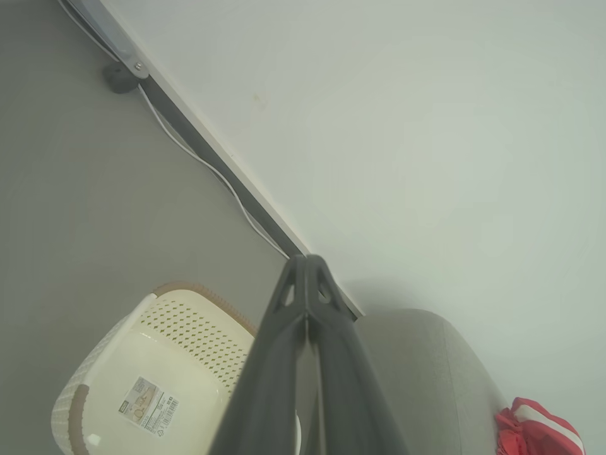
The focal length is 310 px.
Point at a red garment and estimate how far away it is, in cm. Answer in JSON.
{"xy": [536, 433], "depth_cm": 55.5}
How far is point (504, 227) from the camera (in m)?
0.712
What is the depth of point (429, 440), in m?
0.520
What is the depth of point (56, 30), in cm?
57.4
